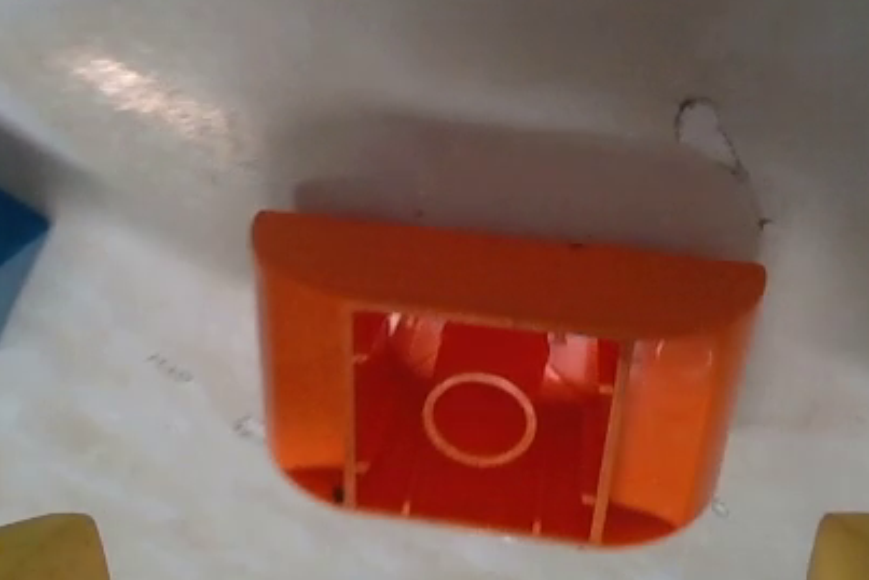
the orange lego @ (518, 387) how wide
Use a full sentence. The span of the orange lego @ (518, 387) from edge to edge is 3.5 centimeters.
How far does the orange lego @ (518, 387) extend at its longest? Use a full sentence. Measured along its longest side, the orange lego @ (518, 387) is about 5.5 centimeters.
